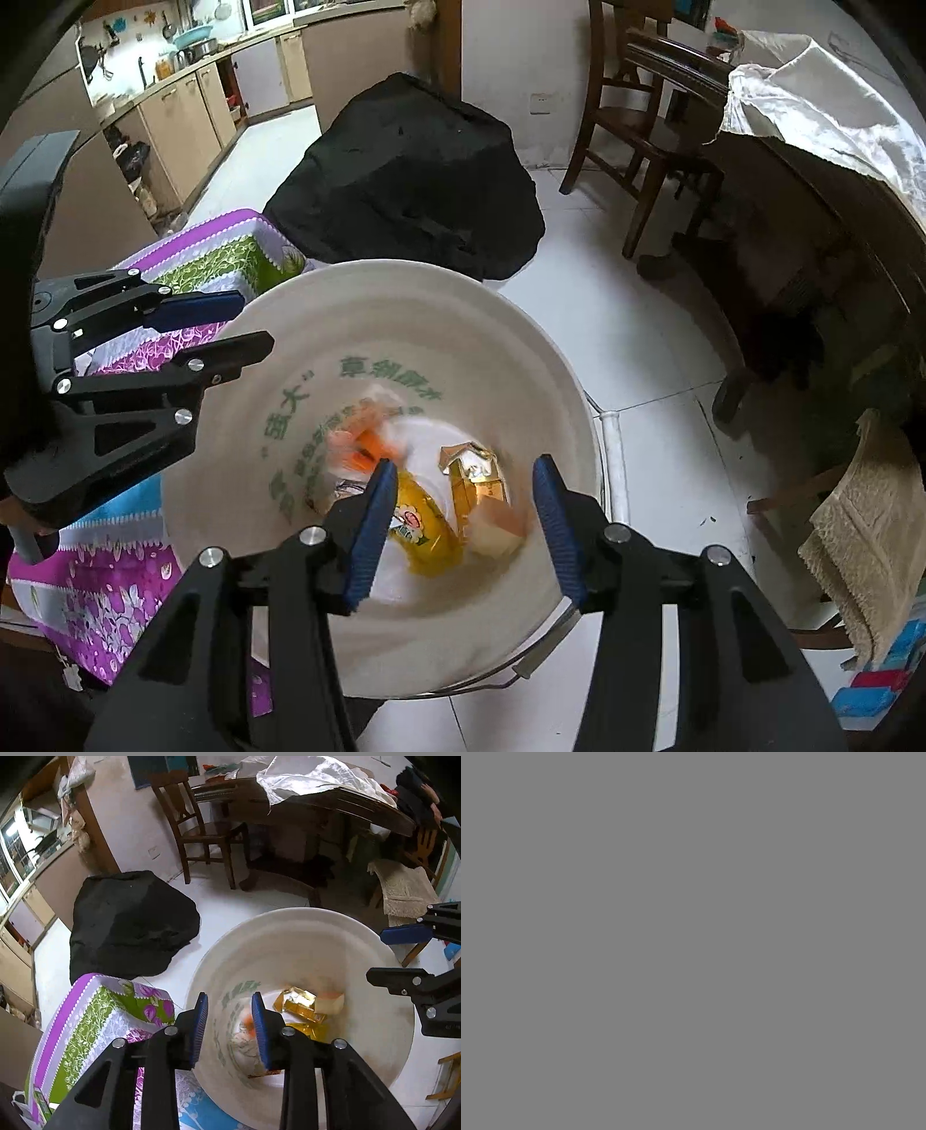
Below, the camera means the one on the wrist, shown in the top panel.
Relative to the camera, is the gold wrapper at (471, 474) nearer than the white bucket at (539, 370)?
No.
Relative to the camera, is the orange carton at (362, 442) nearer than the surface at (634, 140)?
Yes.
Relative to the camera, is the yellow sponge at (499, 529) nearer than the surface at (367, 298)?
No.
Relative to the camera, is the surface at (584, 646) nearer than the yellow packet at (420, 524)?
No.
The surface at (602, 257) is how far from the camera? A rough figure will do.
106 centimetres.
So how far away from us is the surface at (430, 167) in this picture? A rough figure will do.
85 centimetres.
